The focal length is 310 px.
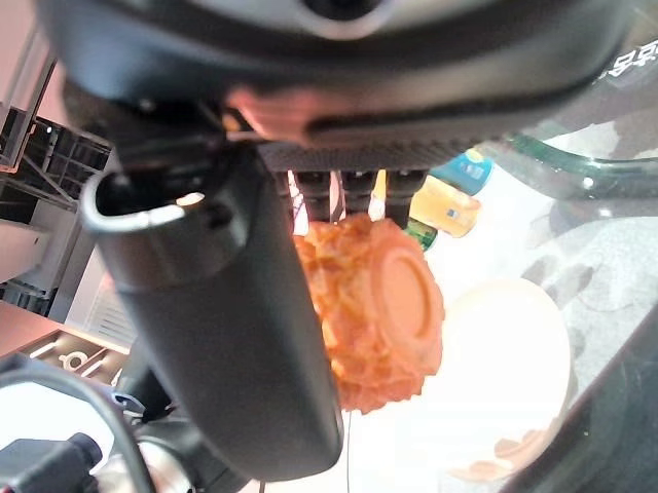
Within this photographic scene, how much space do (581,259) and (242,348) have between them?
0.34 m

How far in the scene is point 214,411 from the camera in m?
0.07

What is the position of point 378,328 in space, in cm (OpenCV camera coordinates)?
(1.7, 2.4, 10.0)

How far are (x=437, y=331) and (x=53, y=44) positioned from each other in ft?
0.40

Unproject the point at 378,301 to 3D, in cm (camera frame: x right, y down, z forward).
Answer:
(1.7, 1.6, 10.5)

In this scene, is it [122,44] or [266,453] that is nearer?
[122,44]

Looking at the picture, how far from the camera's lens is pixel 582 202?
31.7 centimetres

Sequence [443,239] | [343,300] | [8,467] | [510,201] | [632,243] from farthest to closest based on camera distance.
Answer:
[443,239]
[510,201]
[632,243]
[8,467]
[343,300]

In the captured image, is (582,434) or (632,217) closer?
(582,434)

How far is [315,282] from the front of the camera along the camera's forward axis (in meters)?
0.11

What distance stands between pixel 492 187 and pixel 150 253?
1.701 ft

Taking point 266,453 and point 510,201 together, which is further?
point 510,201

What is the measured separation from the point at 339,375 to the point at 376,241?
1.92 inches

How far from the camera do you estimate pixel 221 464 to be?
23.0 cm

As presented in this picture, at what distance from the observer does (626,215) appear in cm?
27.1

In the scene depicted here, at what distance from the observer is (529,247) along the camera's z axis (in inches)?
13.90

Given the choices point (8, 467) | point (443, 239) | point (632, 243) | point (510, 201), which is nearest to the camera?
point (8, 467)

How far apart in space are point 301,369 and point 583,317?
28.5 centimetres

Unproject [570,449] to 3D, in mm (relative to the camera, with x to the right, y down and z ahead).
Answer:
(167, 135, 212)

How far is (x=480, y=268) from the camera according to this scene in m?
0.42

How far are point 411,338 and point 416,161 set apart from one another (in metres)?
0.06

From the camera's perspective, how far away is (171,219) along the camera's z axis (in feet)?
0.16

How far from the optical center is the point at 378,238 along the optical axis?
117 mm
